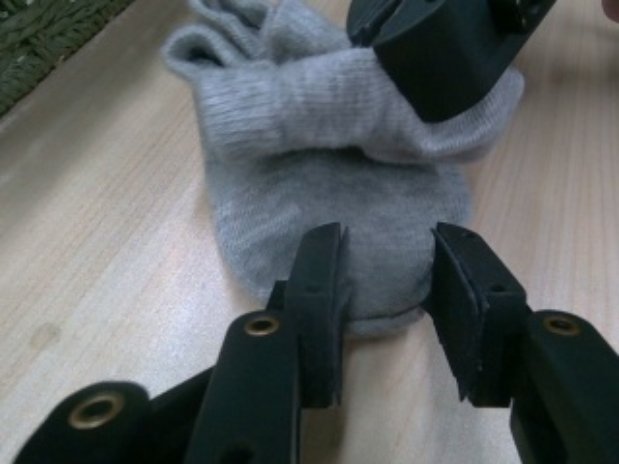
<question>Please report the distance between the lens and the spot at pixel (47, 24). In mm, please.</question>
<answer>The spot at pixel (47, 24) is at a depth of 131 millimetres.</answer>
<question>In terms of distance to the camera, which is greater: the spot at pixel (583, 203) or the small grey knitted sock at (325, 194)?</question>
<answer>For the spot at pixel (583, 203) versus the small grey knitted sock at (325, 194), the deeper object is the spot at pixel (583, 203).</answer>
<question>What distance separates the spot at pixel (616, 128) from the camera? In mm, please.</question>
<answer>Measured from the camera, the spot at pixel (616, 128) is 165 millimetres away.</answer>
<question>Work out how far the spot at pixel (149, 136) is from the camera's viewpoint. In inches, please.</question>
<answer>Along the camera's viewing axis, the spot at pixel (149, 136) is 5.2 inches out.</answer>
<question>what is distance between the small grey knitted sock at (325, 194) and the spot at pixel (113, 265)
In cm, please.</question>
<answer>The estimated distance from the spot at pixel (113, 265) to the small grey knitted sock at (325, 194) is 6.0 centimetres.</answer>
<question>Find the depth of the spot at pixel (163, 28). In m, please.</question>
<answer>Looking through the camera, the spot at pixel (163, 28) is about 0.156 metres away.</answer>
